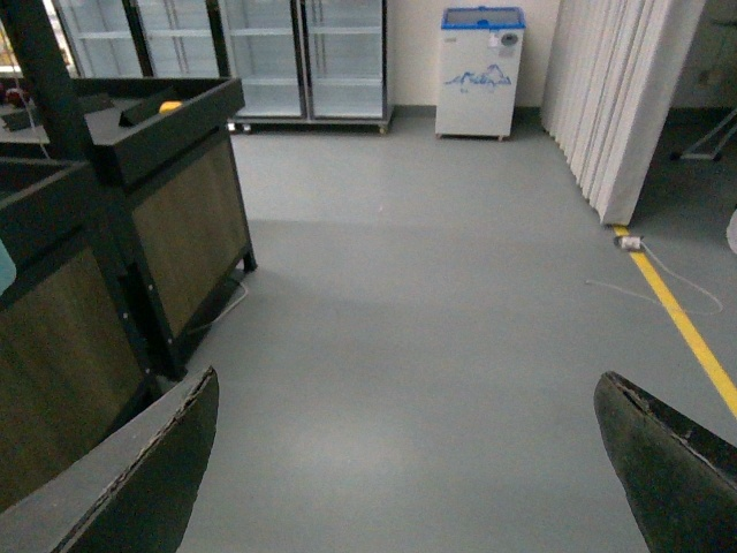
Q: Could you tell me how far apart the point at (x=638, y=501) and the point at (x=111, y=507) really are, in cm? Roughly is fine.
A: roughly 9 centimeters
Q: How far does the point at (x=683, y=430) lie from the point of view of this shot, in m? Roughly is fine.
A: It's 0.08 meters away.
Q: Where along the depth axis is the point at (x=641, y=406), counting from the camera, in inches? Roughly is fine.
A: It's 3 inches away.
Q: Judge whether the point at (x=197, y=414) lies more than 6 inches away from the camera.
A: nope
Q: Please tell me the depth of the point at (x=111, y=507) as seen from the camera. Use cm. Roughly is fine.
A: I'd say 6 centimeters.
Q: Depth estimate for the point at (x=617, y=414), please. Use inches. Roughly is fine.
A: That's 4 inches.
